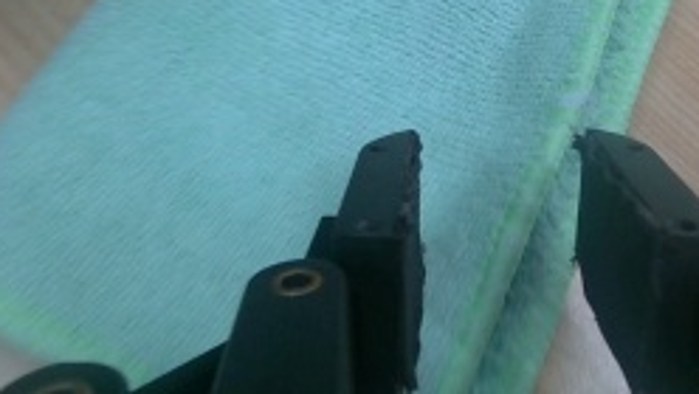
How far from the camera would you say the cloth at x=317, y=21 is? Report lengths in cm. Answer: around 15.4 cm
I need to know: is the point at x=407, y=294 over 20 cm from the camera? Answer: nope
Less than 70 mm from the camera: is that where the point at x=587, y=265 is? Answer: nope
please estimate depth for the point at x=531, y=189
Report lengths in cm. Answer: around 12.7 cm
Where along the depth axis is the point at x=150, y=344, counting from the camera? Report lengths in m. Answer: around 0.117 m
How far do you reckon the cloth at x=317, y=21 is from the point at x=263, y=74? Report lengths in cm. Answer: around 1.9 cm
